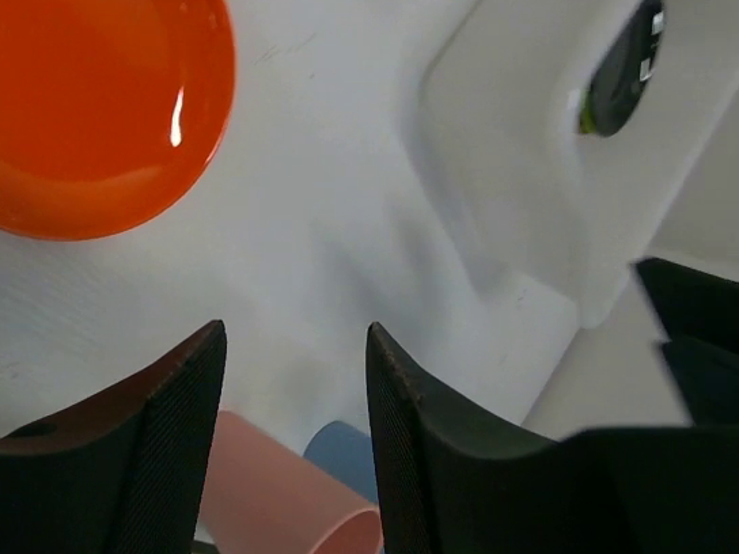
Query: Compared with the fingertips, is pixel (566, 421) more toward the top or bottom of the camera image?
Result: bottom
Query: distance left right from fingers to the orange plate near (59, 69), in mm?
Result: left: 103 mm
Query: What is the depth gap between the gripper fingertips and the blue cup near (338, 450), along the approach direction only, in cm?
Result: 8.5 cm
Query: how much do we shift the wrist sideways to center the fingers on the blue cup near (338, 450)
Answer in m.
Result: right: 0.026 m
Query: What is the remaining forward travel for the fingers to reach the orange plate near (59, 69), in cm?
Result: 12.4 cm
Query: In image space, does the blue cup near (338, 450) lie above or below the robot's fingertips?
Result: below
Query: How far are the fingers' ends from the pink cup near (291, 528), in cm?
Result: 17.8 cm
